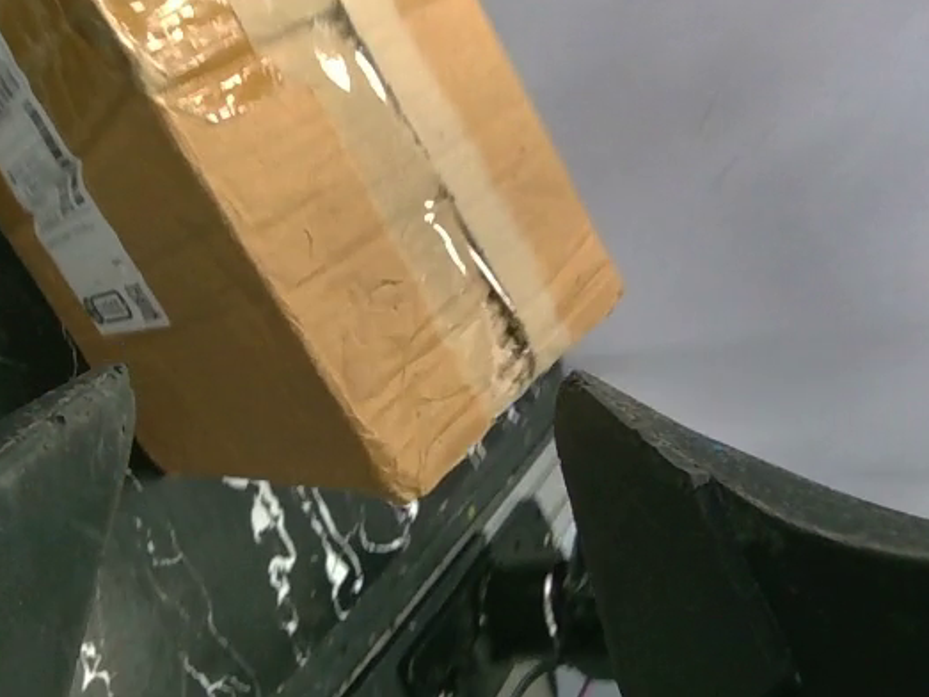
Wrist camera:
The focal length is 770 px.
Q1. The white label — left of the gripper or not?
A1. yes

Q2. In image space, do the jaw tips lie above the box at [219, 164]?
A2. No.

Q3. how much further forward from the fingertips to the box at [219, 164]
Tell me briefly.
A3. Roughly 3.0 inches ahead of the tips.

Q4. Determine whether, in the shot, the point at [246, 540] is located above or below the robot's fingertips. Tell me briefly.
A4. In the shot, the point at [246, 540] is below the robot's fingertips.

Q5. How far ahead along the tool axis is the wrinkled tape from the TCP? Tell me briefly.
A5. 4.4 inches in the pointing direction.

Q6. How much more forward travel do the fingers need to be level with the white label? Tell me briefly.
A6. Around 5.1 inches to go.

